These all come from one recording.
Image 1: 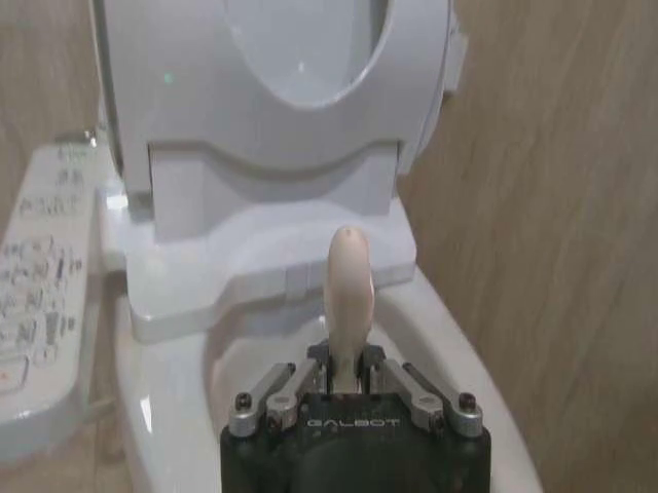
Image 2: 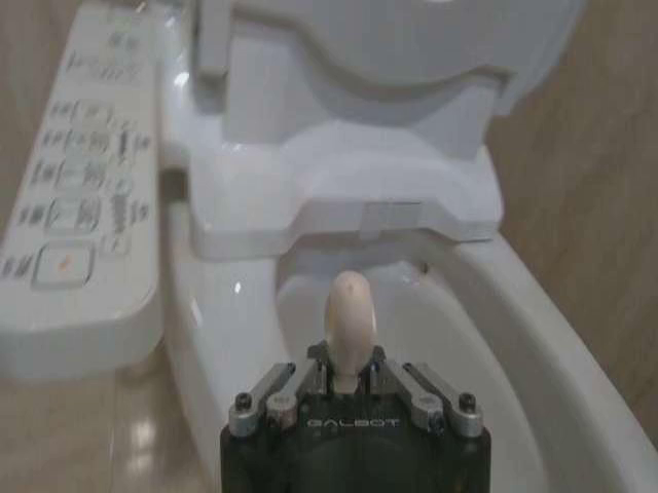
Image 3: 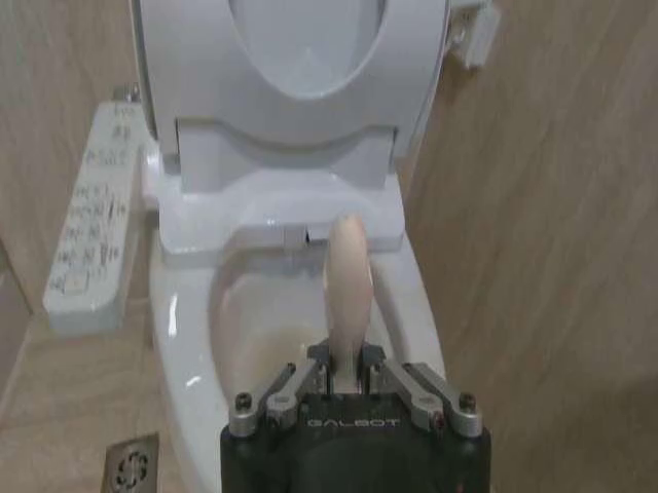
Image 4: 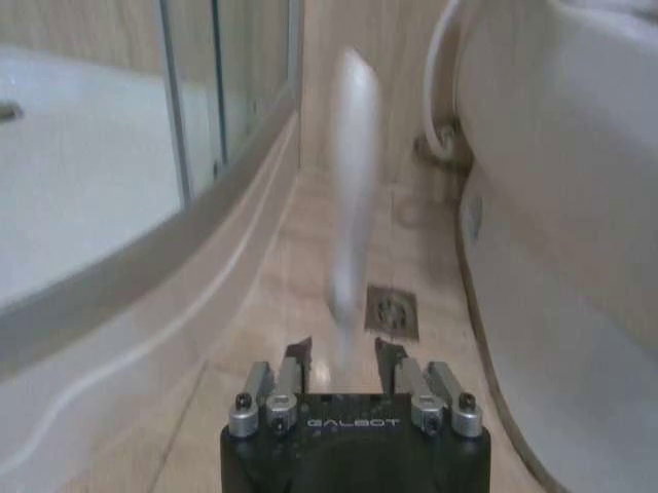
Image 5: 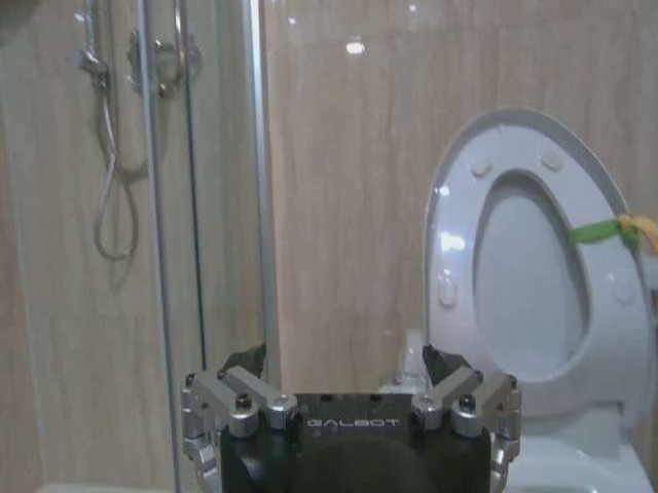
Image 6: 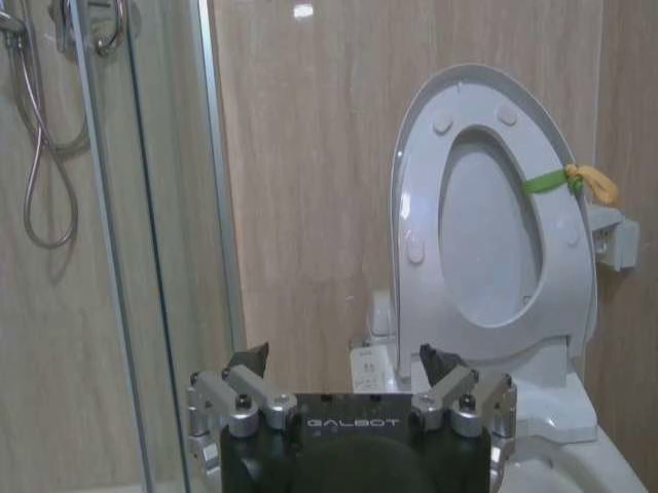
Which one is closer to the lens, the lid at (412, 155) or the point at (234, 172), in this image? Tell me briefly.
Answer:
Should be the lid at (412, 155).
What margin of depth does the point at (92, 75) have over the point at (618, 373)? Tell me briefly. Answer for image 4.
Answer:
Around 50.6 centimeters deeper.
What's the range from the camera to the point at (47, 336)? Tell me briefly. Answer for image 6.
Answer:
97.8 centimeters.
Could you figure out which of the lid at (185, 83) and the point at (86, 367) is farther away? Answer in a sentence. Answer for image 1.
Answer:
The lid at (185, 83), it's more distant.
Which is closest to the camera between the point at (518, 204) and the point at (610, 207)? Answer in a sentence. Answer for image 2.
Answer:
The point at (610, 207) is nearer.
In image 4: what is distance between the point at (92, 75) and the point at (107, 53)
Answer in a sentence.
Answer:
It's about 6.2 centimeters.
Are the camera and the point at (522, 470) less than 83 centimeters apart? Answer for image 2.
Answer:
yes
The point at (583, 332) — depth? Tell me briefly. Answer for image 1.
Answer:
About 58.4 centimeters from the camera.
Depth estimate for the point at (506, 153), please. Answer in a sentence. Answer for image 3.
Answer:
That's 71.6 centimeters.
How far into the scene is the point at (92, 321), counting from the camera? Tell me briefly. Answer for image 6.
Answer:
Roughly 98.0 centimeters.
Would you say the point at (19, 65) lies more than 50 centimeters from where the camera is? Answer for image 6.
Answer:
yes
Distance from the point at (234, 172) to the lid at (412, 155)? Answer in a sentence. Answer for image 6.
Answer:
It's about 51.9 centimeters.
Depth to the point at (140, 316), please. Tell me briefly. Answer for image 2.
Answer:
Depth: 15.4 centimeters.
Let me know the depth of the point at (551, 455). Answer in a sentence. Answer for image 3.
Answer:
The point at (551, 455) sits about 65.4 centimeters away.
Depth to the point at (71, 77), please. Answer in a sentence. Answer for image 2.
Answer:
It's roughly 24.1 centimeters from the lens.
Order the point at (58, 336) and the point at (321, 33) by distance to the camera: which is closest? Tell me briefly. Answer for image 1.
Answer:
Should be the point at (58, 336).
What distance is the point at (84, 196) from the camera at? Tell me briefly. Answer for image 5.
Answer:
107.0 centimeters or so.
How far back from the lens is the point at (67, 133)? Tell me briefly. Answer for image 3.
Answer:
Estimated at 64.5 centimeters.
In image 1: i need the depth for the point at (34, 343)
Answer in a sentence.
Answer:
I'd estimate 23.0 centimeters.
